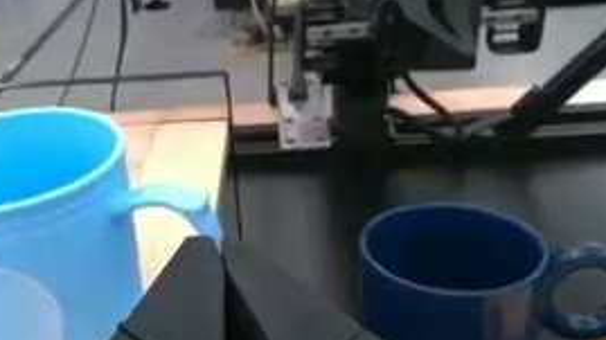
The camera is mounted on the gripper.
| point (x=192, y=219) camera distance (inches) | 10 |
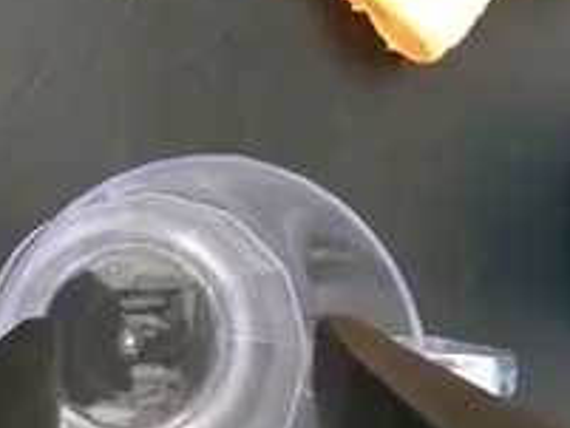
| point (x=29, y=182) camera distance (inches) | 8 |
